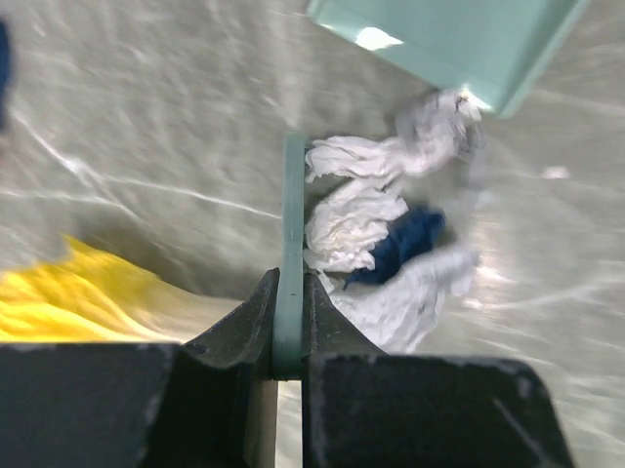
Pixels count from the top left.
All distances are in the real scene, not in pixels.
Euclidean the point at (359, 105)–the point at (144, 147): 16.8 centimeters
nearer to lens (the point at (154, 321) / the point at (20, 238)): the point at (154, 321)
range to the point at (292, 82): 27.1 centimeters
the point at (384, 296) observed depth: 25.9 centimeters
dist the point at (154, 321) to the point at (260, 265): 8.8 centimeters
